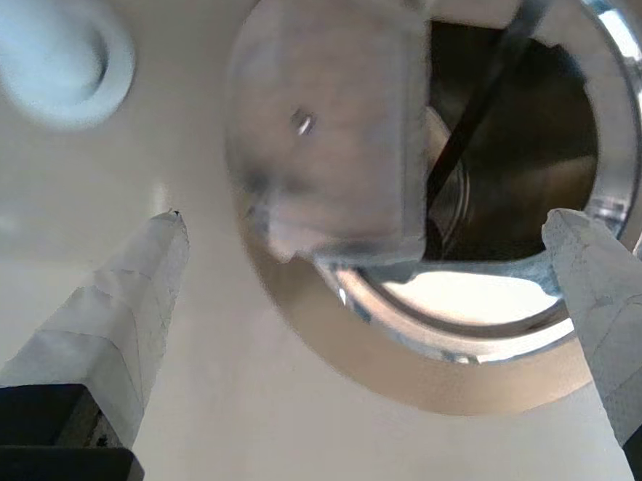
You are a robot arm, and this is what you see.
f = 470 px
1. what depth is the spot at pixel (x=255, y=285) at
0.258 m.
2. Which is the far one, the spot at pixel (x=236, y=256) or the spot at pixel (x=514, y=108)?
The spot at pixel (x=514, y=108).
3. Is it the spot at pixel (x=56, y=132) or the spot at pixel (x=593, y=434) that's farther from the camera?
The spot at pixel (x=593, y=434).
